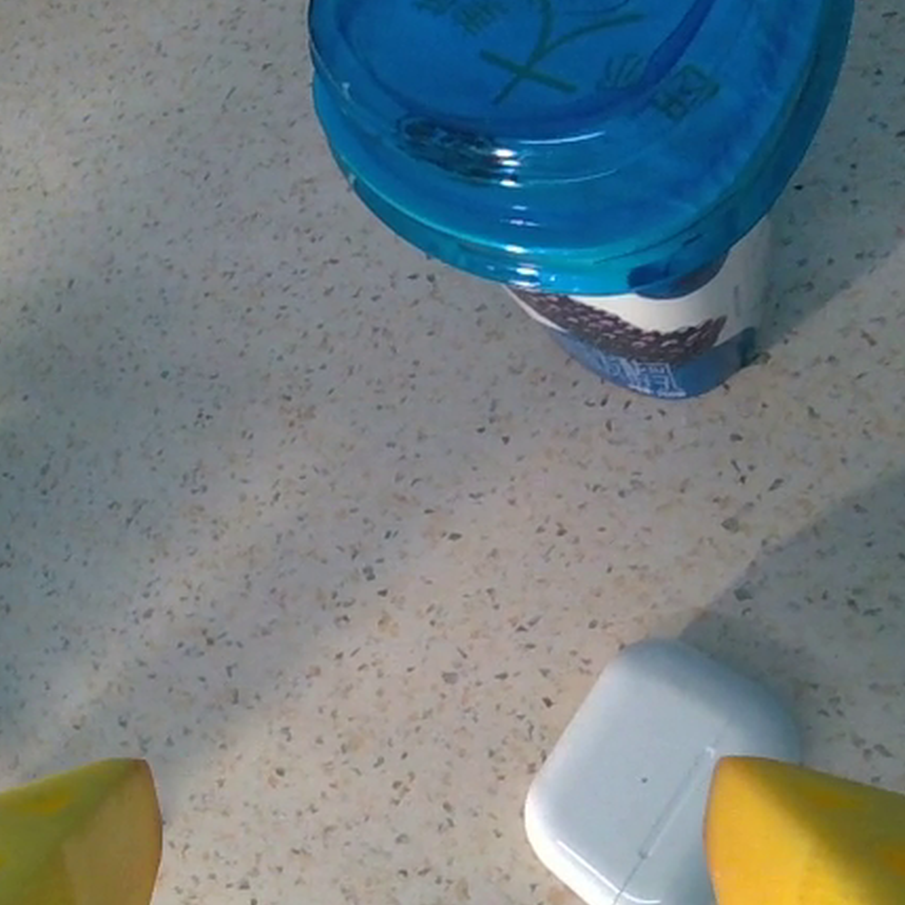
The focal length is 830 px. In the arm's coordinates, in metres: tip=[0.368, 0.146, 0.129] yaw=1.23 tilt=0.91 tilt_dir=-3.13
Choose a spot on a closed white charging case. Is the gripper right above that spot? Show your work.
Closed white charging case: pixel (638, 792)
Where the gripper would land: (615, 809)
Gap right in the picture ≈ 0.005 m
Gap up in the picture ≈ 0.004 m
Picture right, in the arm's axes = (cos(yaw), sin(yaw)) = (cos(1.23), sin(1.23)) = (0.334, 0.942)
Picture up, in the arm's axes = (-sin(yaw), cos(yaw)) = (-0.942, 0.334)
Move = gap right × picture right + gap up × picture up = 0.005 × (0.334, 0.942) + 0.004 × (-0.942, 0.334) = (-0.002, 0.006) m
New position = tip + move = (0.368, 0.146) + (-0.002, 0.006) = (0.366, 0.152) m
Distance to move = √((-0.002)² + 0.006²) = 0.006 m
Lined up (within 0.02 m)? 0.006 < 0.02, so yes
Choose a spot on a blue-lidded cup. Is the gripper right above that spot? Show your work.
Blue-lidded cup: pixel (585, 129)
Where the gripper would land: (615, 809)
Gap right in the picture ≈ 0.023 m (measured in the arm's xy plane; from this camera angle, the point appears left of the landing spot)
Gap up in the picture ≈ 0.098 m
Picture right, in the arm's axes = (cos(yaw), sin(yaw)) = (cos(1.23), sin(1.23)) = (0.334, 0.942)
Picture up, in the arm's axes = (-sin(yaw), cos(yaw)) = (-0.942, 0.334)
Move = gap right × picture right + gap up × picture up = 0.023 × (0.334, 0.942) + 0.098 × (-0.942, 0.334) = (-0.085, 0.054) m
New position = tip + move = (0.368, 0.146) + (-0.085, 0.054) = (0.283, 0.200) m
Distance to move = √((-0.085)² + 0.054²) = 0.101 m
Lined up (within 0.02 m)? 0.101 ≥ 0.02, so no
